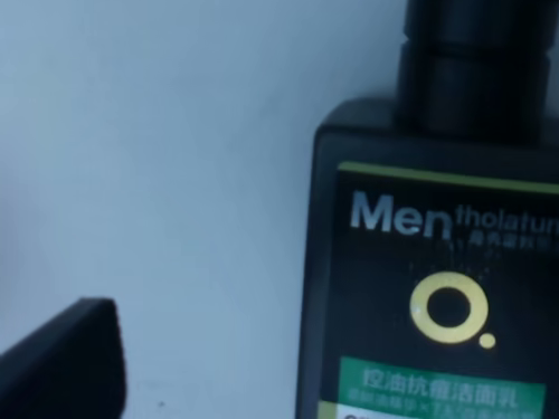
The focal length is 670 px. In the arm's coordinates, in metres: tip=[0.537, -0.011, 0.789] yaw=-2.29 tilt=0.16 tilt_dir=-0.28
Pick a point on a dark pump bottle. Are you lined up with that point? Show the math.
Dark pump bottle: pixel (463, 217)
Where the gripper would land: (387, 260)
Offset right in the picture ≈ 0.017 m
Offset up in the picture ≈ 0.011 m
Picture right, in the arm's axes = (cos(yaw), sin(yaw)) = (cos(-2.29), sin(-2.29)) = (-0.659, -0.752)
Picture up, in the arm's axes = (-sin(yaw), cos(yaw)) = (0.752, -0.659)
Move = offset right · picture right + offset up · picture up = 0.017 · (-0.659, -0.752) + 0.011 · (0.752, -0.659) = (-0.003, -0.020) m
Goal = tip + move = (0.537, -0.011) + (-0.003, -0.020) = (0.534, -0.031) m
Length of the move = √((-0.003)² + (-0.020)²) = 0.02022 m
Lined up (within 0.02 m)? 0.02022 ≥ 0.02, so no
